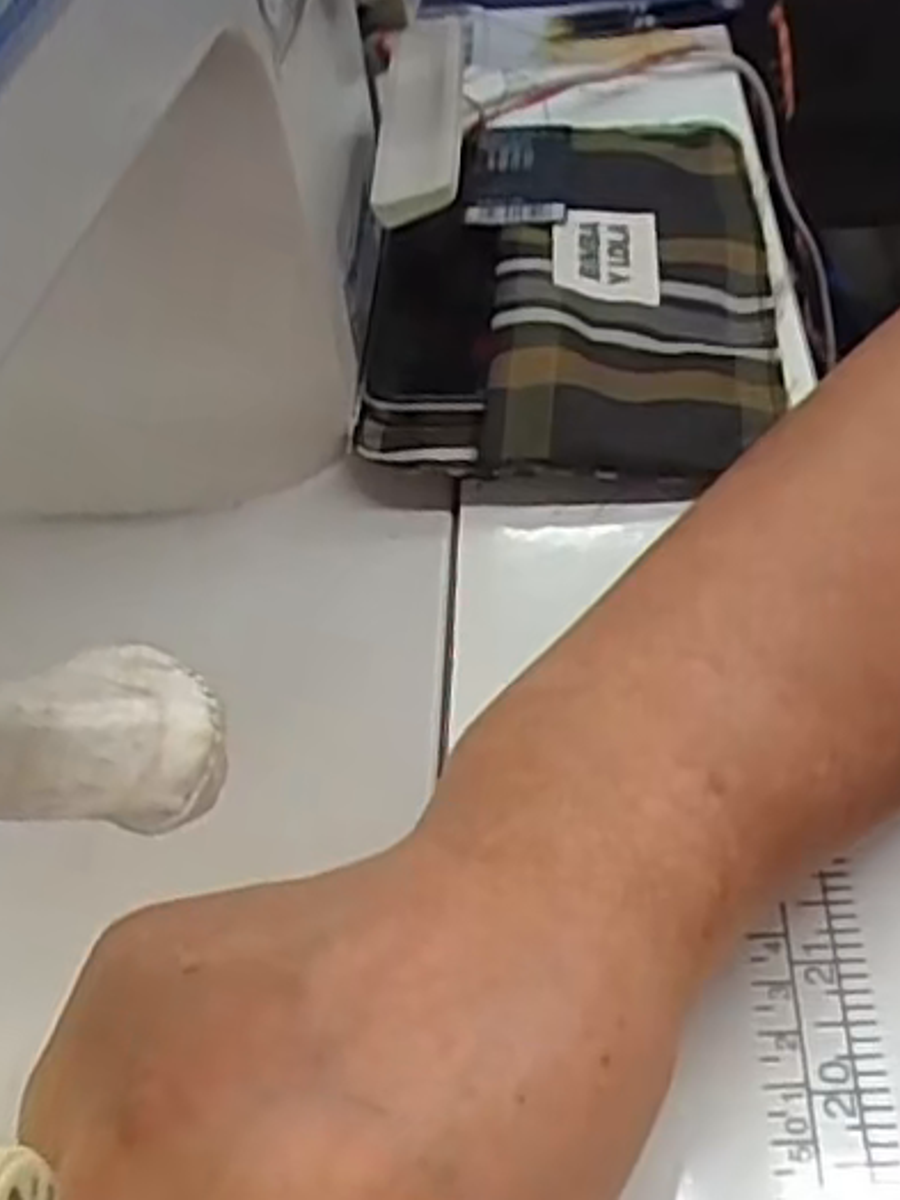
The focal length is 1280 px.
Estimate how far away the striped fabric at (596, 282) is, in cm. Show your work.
Edges: (364, 340), (780, 340)
Real span ≈ 13.6 cm
Span in the image = 780 − 364 = 416 px
Depth = focal length × real span ÷ span in the image = 1280 × 13.6 ÷ 416 = 41.8 cm
